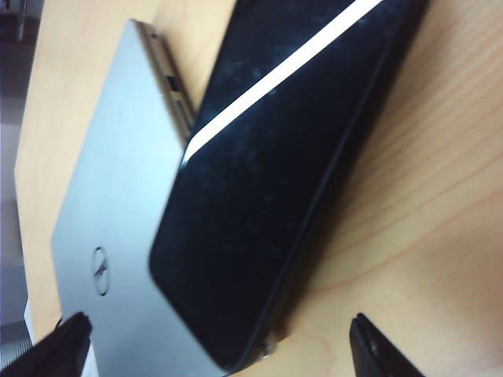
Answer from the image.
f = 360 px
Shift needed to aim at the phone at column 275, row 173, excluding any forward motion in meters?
0.015 right and 0.016 up

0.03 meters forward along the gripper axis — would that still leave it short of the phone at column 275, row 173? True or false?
True.

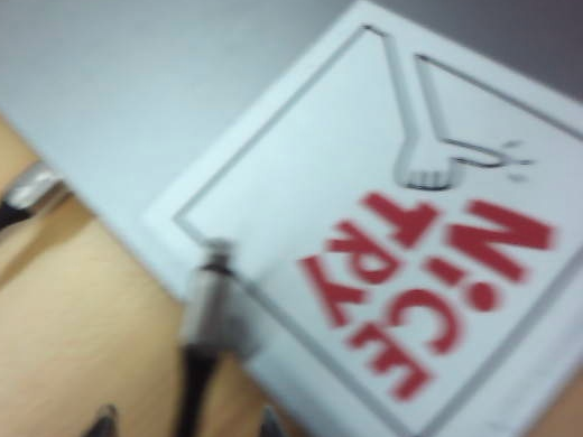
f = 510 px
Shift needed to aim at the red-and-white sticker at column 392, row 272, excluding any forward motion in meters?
0.044 right and 0.016 up

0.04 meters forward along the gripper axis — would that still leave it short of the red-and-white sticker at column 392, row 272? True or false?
False.

